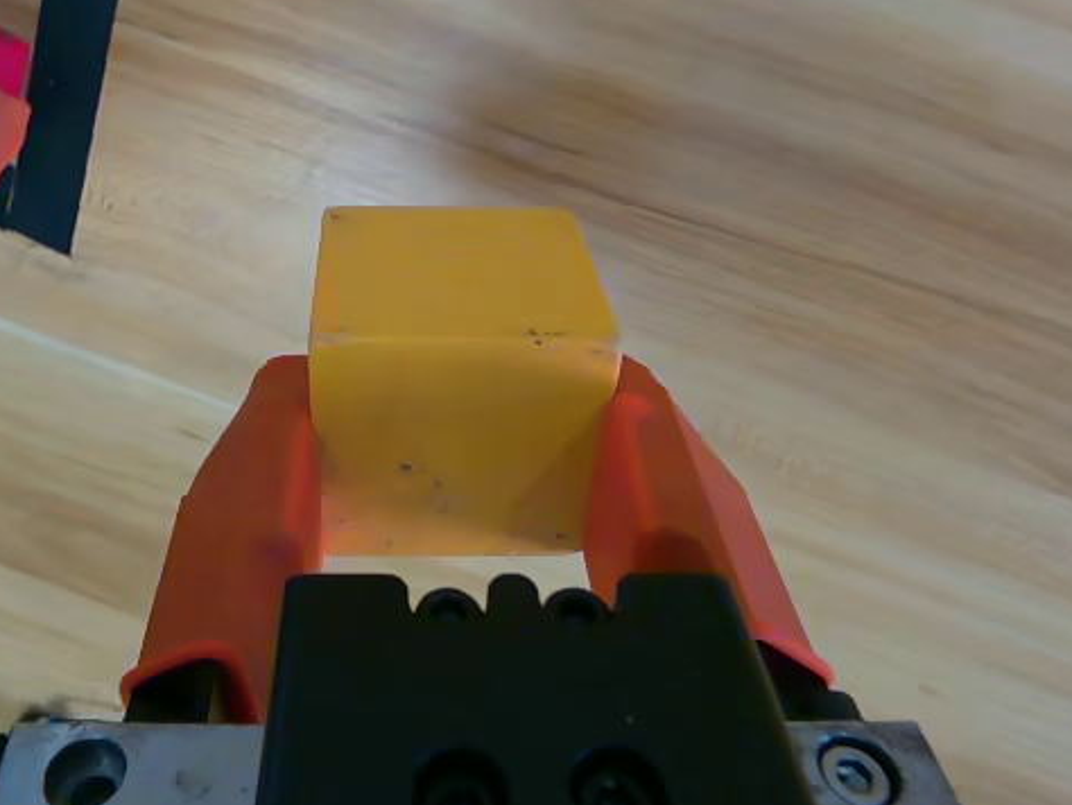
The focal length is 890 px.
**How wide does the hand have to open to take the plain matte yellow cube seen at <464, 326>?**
Best guess: 4.1 cm.

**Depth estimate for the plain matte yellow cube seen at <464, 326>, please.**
About 11.9 cm from the camera.

